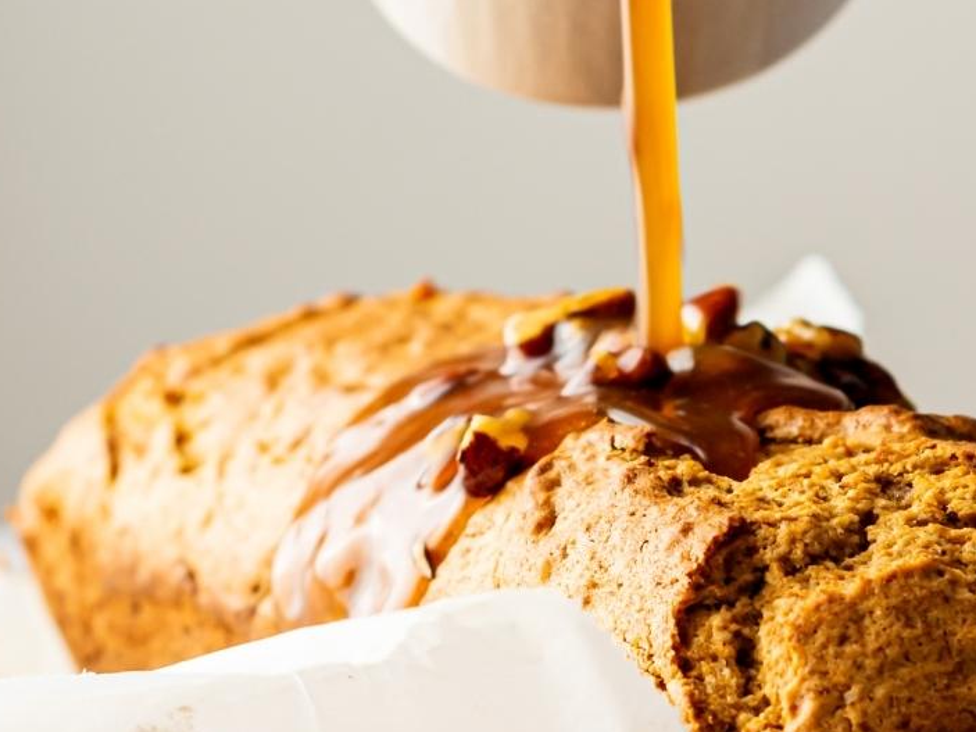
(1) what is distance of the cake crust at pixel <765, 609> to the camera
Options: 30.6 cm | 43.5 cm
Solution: 43.5 cm
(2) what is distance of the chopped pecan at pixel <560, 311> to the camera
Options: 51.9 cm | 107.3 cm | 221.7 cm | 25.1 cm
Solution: 51.9 cm
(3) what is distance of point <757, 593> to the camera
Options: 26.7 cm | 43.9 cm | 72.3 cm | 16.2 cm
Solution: 43.9 cm
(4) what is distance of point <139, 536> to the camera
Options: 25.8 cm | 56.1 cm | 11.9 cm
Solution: 56.1 cm
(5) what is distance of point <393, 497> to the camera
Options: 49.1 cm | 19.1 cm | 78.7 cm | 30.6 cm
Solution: 49.1 cm
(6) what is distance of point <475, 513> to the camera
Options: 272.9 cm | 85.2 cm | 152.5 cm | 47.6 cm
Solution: 47.6 cm
